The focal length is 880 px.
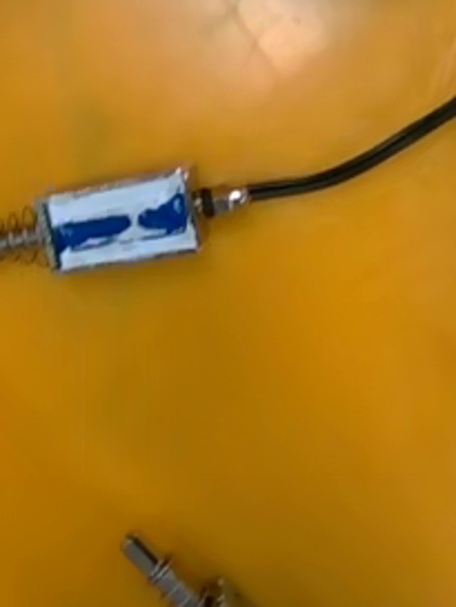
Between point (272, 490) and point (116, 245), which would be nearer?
point (116, 245)

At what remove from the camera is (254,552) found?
19.1 cm

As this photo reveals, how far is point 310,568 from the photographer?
19.2 cm

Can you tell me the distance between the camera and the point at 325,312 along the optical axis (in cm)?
18.1

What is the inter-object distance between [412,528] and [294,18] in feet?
0.353

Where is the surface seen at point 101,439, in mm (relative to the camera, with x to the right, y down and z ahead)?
(-27, 29, 185)

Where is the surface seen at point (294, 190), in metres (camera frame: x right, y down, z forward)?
(0.013, -0.022, 0.172)

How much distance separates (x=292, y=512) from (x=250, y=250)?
5.7cm

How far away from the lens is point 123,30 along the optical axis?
169mm

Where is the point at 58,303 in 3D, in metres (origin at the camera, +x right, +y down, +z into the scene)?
(-0.035, 0.000, 0.179)

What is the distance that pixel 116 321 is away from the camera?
0.180m

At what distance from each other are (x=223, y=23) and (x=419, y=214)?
5.3 centimetres

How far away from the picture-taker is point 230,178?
0.574 feet

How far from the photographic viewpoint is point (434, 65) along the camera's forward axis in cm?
17.2

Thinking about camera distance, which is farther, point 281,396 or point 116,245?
point 281,396

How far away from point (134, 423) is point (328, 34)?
0.087 metres

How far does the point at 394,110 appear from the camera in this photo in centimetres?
17.3

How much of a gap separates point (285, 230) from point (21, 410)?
67mm

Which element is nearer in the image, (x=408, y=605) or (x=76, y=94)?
(x=76, y=94)

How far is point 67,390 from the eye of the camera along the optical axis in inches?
7.21

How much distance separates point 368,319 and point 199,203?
44 millimetres
